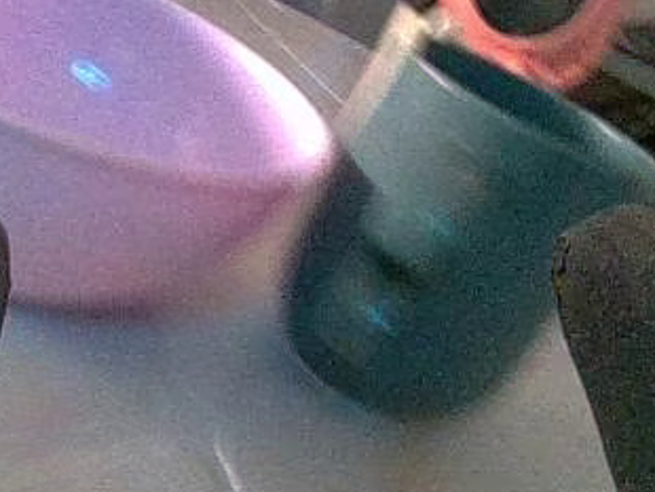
[request] What's the camera depth reading for the point at 510,53 (millimeters)?
[reply] 644
[request] closer to camera: the point at 499,178 or the point at 106,83?
[reply] point at 499,178
[request] How far off is the point at 442,186 from whoever took this picture (millimeters)?
[reply] 201
[request] Range to the point at 132,471 (millimeters)?
[reply] 173
[request] Of the point at 170,429 and the point at 368,121, which sits deeper in the scene?
[reply] point at 368,121
[request] For the log: distance between the point at 510,53 and the point at 442,186 (millimeters)?
[reply] 473
